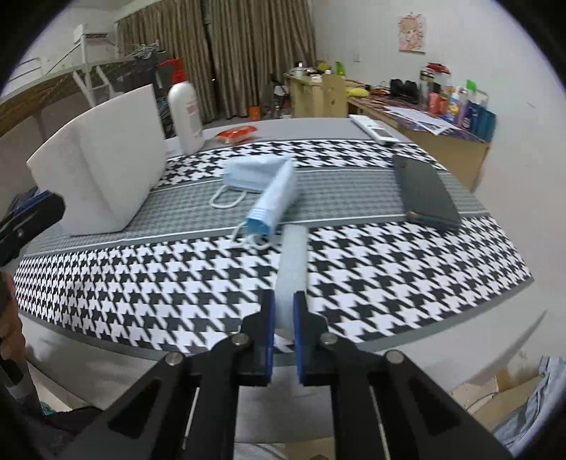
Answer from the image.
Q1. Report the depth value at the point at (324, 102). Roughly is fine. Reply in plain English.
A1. The distance from the camera to the point at (324, 102) is 110 cm.

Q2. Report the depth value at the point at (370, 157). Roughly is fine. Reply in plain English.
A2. The distance from the camera to the point at (370, 157) is 32 cm.

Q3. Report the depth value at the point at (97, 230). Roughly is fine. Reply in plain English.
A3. The distance from the camera to the point at (97, 230) is 22 cm.

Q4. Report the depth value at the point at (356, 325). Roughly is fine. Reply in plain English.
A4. The distance from the camera to the point at (356, 325) is 14 cm.

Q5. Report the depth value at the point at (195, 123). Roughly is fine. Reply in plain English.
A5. The distance from the camera to the point at (195, 123) is 34 cm.

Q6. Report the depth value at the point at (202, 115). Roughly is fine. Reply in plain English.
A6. The distance from the camera to the point at (202, 115) is 312 cm.

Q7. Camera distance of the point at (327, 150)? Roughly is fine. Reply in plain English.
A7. In this image, the depth of the point at (327, 150) is roughly 34 cm.

